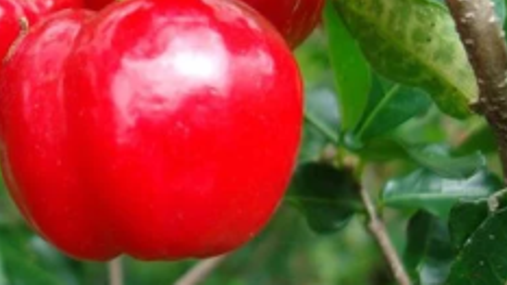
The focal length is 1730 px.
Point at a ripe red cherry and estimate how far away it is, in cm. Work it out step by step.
Position in the image: (151, 125)
Endpoints: (1, 155), (301, 94)
Apparent size = √((301 − 1)² + (155 − 94)²) = 306 px
Physical size ≈ 2.2 cm
Depth = focal length × physical size ÷ apparent size = 1730 × 2.2 ÷ 306 = 12.4 cm
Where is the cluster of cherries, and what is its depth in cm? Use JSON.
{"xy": [94, 64], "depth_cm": 12.7}
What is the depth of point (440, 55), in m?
0.135
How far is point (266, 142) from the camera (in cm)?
12.7
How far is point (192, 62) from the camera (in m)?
0.125
